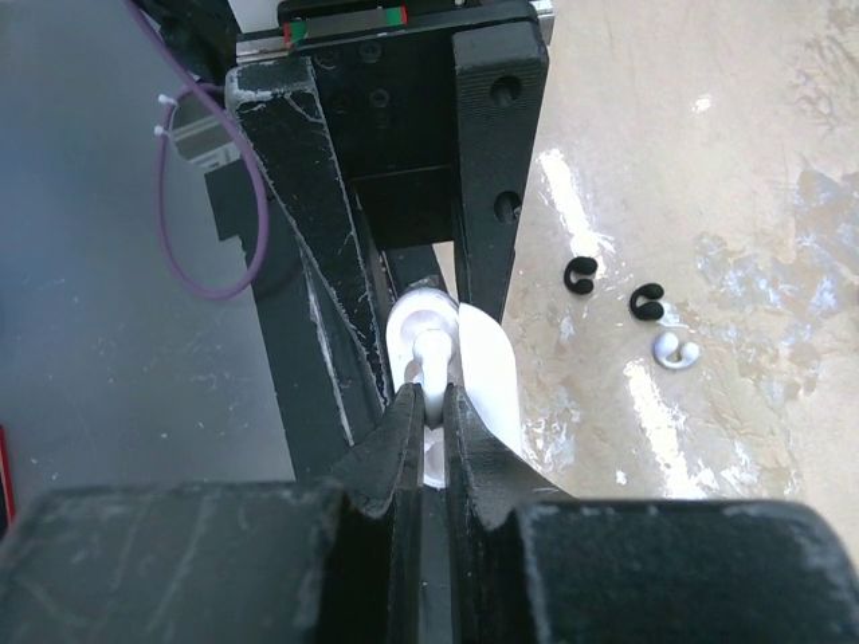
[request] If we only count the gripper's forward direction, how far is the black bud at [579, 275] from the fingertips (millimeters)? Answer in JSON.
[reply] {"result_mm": 192}
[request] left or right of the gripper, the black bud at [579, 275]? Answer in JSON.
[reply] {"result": "right"}
